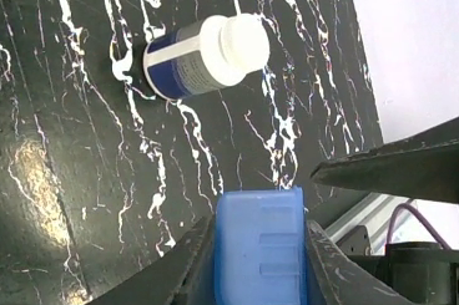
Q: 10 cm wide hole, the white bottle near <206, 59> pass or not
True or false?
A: True
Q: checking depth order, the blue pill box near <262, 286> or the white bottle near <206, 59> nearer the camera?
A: The blue pill box
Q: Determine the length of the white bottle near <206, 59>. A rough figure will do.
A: 10 cm
